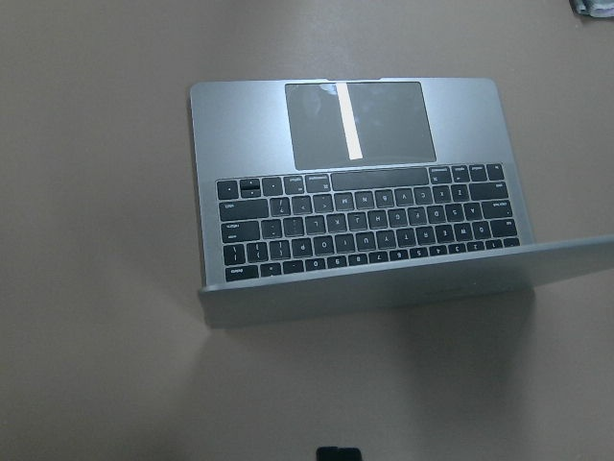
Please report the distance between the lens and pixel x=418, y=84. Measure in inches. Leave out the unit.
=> 17.3
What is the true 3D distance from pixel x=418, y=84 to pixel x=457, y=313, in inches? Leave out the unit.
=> 8.8
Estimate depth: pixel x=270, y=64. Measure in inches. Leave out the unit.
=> 16.6
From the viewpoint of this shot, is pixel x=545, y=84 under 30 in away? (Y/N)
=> Y
